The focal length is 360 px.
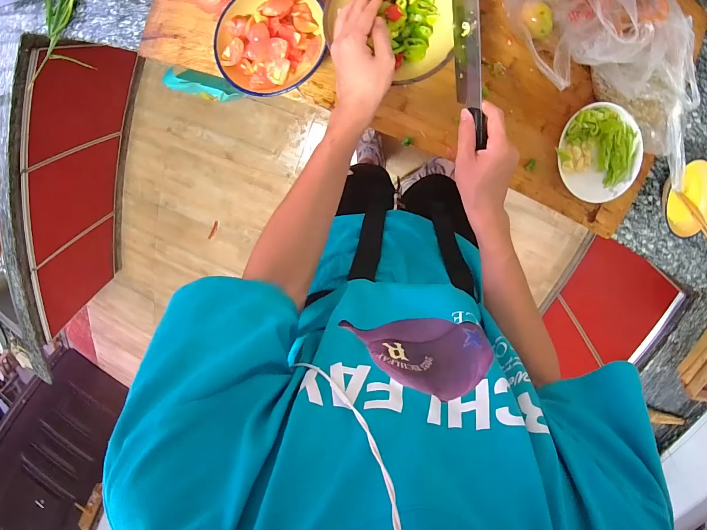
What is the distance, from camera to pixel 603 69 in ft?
1.31

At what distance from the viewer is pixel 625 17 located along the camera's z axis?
34.1cm

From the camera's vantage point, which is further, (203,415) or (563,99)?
(563,99)

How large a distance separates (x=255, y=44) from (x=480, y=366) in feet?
1.60

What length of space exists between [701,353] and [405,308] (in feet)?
3.35

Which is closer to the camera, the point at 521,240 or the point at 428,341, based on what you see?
the point at 428,341

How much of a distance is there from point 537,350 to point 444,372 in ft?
0.53

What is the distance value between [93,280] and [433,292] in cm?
196.6

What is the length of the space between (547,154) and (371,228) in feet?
1.07

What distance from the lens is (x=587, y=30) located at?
372 mm

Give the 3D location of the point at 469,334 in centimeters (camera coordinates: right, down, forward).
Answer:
(10.4, 6.4, 31.3)

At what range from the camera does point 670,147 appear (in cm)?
41.0

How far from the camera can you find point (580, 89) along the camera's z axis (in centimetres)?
45.8

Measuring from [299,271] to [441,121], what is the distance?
1.089 feet

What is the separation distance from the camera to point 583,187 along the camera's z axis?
52.4 cm

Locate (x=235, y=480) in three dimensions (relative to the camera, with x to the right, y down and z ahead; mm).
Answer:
(-74, 129, 181)

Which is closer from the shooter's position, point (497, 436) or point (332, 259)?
point (497, 436)

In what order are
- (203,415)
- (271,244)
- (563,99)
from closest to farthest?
1. (203,415)
2. (271,244)
3. (563,99)

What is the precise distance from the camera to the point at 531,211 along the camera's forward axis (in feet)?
4.29

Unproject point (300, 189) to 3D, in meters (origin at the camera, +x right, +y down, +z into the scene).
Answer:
(-0.058, -0.081, 0.386)

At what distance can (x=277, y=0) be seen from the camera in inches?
15.77

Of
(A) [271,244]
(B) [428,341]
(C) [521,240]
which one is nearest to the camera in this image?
(B) [428,341]

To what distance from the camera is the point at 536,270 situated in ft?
4.63
